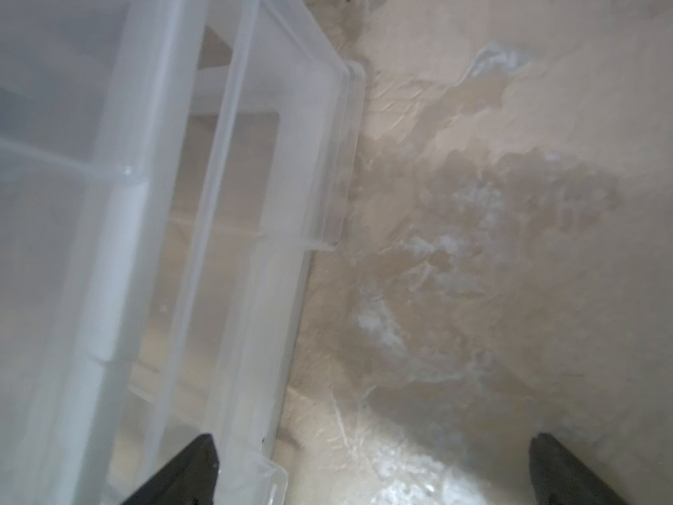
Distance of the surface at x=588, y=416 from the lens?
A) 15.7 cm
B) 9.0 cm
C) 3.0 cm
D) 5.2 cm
B
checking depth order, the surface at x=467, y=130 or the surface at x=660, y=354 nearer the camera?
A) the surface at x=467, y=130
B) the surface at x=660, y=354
B
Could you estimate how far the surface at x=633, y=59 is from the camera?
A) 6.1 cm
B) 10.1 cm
B
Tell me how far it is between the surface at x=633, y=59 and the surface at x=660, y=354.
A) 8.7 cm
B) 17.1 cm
A
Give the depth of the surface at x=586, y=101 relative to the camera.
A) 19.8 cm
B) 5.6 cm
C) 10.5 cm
C
